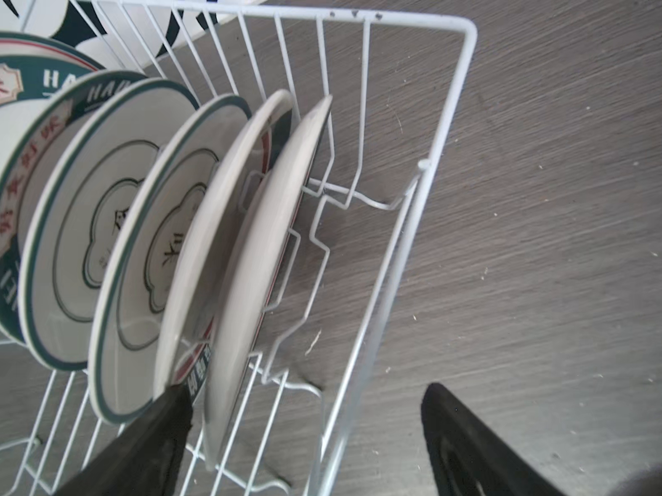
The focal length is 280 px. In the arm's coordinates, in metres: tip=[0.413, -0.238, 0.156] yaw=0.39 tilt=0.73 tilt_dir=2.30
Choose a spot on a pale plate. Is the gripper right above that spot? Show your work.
Pale plate: at (108, 158)
Where the gripper would land: (348, 347)
Gap right in the picture ≈ -0.083 m
Gap up in the picture ≈ 0.089 m
Picture right, in the arm's axes = (cos(yaw), sin(yaw)) = (cos(0.39), sin(0.39)) = (0.925, 0.380)
Picture up, in the arm's axes = (-sin(yaw), cos(yaw)) = (-0.380, 0.925)
Move = gap right · picture right + gap up · picture up = -0.083 · (0.925, 0.380) + 0.089 · (-0.380, 0.925) = (-0.111, 0.051) m
Goal = tip + move = (0.413, -0.238) + (-0.111, 0.051) = (0.302, -0.187) m
Length of the move = √((-0.111)² + 0.051²) = 0.122 m
Lined up (within 0.02 m)? 0.122 ≥ 0.02, so no
